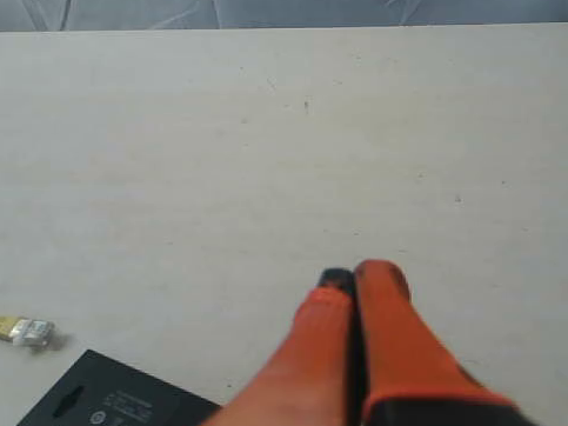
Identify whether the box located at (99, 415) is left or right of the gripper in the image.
The answer is left.
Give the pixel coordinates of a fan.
I can't answer that: there isn't a fan in the photo.
